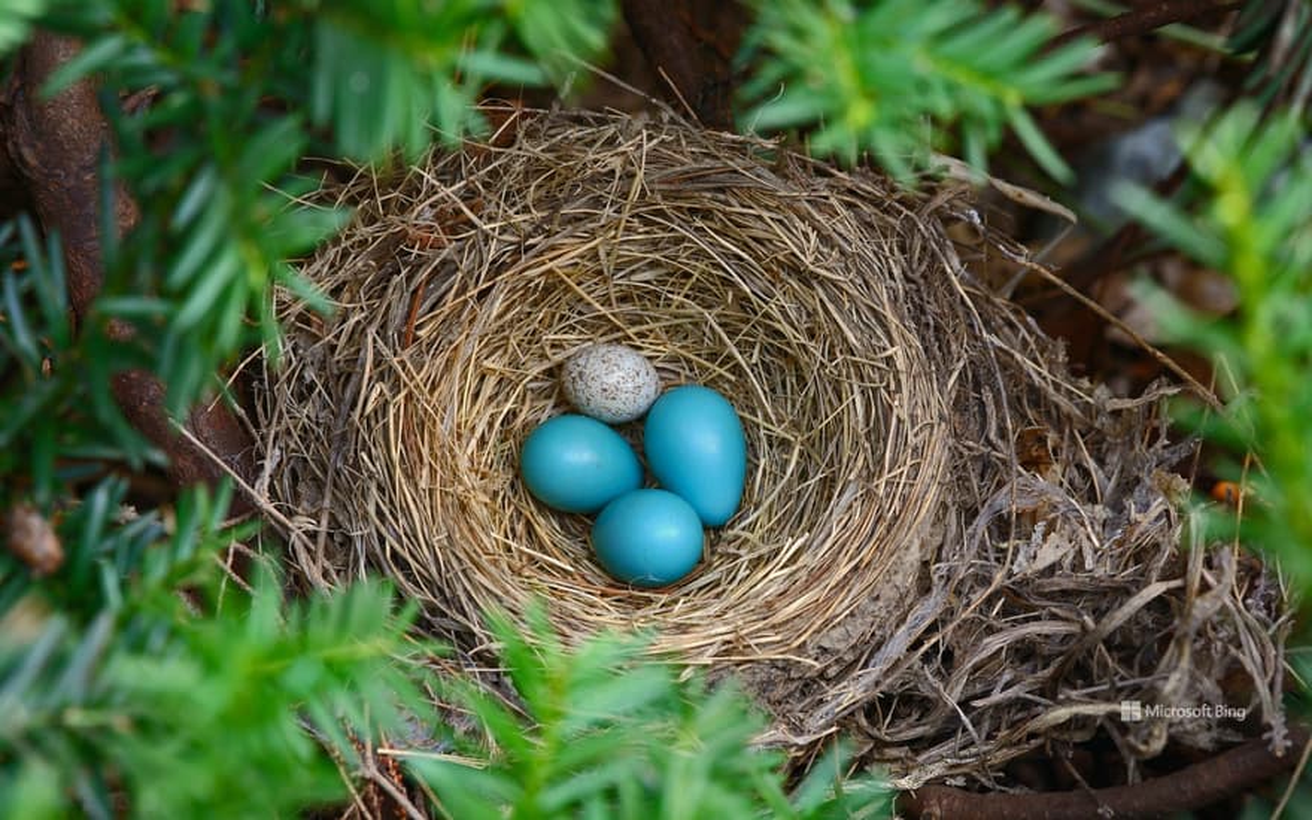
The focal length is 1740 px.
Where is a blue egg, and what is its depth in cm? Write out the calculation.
Pixel: (698, 451)
Opposite edges: (674, 389), (726, 521)
Size in pixels = √((726 − 674)² + (521 − 389)²) = 142 px
True size ≈ 2.8 cm
Depth = focal length × true size ÷ size in pixels = 1740 × 2.8 ÷ 142 = 34.3 cm
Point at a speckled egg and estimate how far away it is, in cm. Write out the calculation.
Pixel: (610, 382)
Opposite edges: (561, 373), (659, 391)
Size in pixels = √((659 − 561)² + (391 − 373)²) = 100 px
True size ≈ 2.0 cm
Depth = focal length × true size ÷ size in pixels = 1740 × 2.0 ÷ 100 = 34.8 cm
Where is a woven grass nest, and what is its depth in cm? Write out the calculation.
Pixel: (853, 410)
Opposite edges: (309, 269), (1278, 649)
Size in pixels = √((1278 − 309)² + (649 − 269)²) = 1041 px
True size ≈ 19.5 cm
Depth = focal length × true size ÷ size in pixels = 1740 × 19.5 ÷ 1041 = 32.6 cm
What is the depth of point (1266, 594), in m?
0.294
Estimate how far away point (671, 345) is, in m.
0.365
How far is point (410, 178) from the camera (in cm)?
32.5
